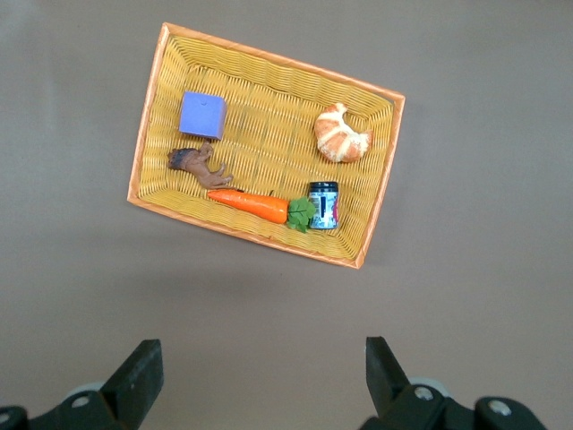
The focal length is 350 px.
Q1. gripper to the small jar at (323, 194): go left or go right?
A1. right

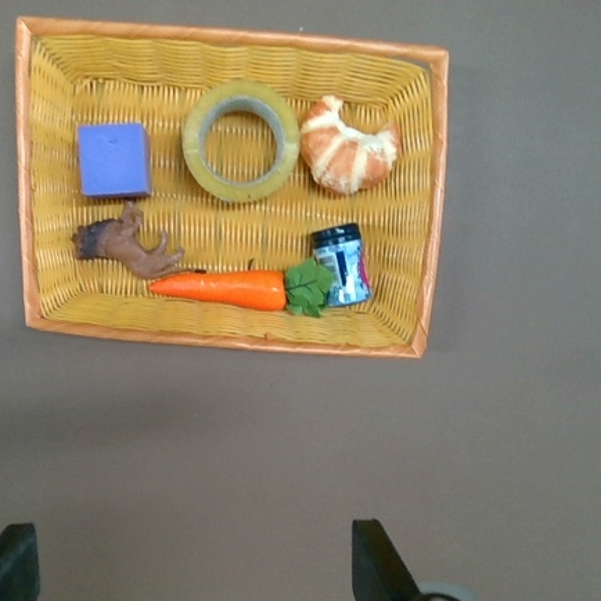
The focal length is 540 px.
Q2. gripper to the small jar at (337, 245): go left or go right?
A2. right

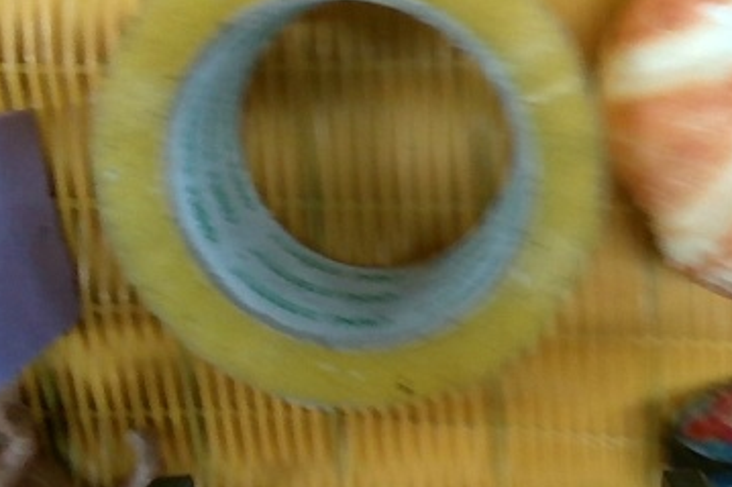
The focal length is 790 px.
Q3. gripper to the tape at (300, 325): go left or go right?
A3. left

